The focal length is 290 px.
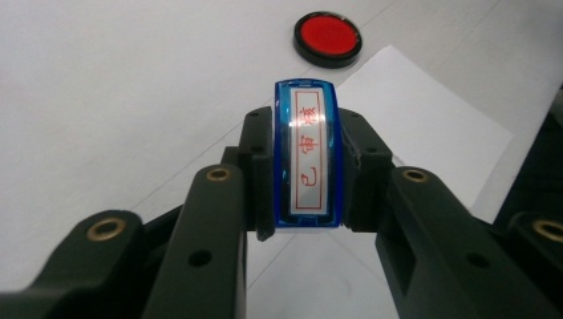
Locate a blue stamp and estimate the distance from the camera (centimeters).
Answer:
[308,156], 8.0 centimeters

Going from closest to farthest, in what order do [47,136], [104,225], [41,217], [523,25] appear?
[104,225] → [41,217] → [47,136] → [523,25]

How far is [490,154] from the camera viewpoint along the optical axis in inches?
9.93

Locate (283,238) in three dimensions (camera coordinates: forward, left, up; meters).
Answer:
(0.196, -0.001, -0.054)

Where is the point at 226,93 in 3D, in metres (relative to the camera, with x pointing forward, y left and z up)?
(0.248, 0.047, 0.057)

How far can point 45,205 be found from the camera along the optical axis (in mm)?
187

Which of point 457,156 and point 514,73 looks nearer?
point 457,156

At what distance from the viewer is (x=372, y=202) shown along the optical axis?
8.4 cm

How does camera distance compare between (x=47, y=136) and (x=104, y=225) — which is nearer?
(x=104, y=225)

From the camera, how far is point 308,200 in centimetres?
8.4

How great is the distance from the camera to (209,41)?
0.274 meters

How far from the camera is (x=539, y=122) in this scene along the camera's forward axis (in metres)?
0.279

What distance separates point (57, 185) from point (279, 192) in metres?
0.187

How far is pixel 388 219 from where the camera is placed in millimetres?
78

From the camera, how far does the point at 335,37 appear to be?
0.924 ft

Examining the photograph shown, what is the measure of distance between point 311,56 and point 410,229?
0.770ft

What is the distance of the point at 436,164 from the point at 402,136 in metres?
0.035

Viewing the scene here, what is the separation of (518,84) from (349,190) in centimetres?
32.9
